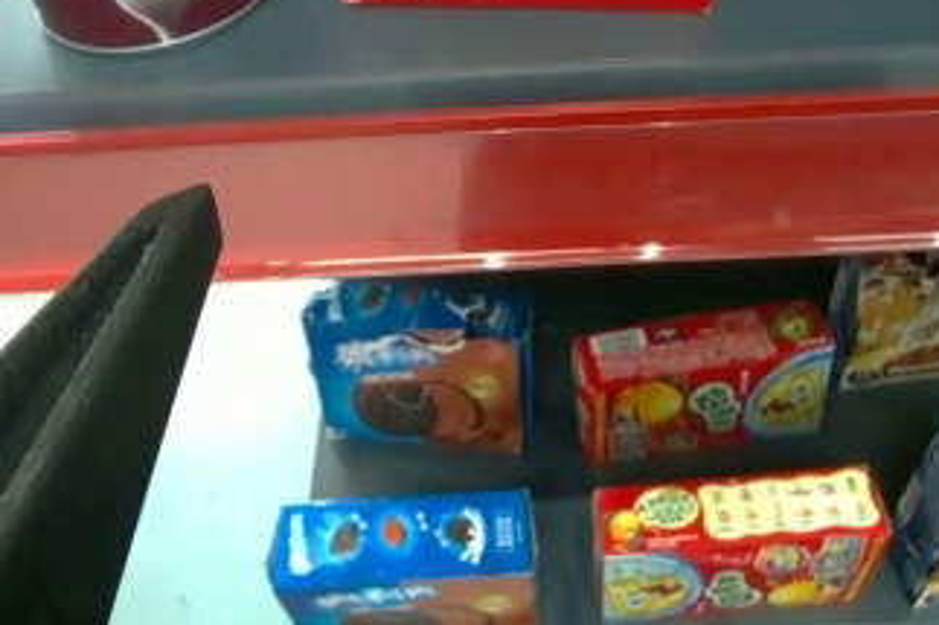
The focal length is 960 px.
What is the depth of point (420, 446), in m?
0.581
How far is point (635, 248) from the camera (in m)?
0.226
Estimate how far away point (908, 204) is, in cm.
22.3
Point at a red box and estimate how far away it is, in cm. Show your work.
Pixel: (728, 545)
Opposite edges: (603, 557), (890, 531)
Span in the image = sqrt((890 - 603)**2 + (557 - 531)**2) = 288 px
Physical span ~ 14.0 cm
Distance = focal length * physical span / span in the image = 960 * 14.0 / 288 = 46.7 cm
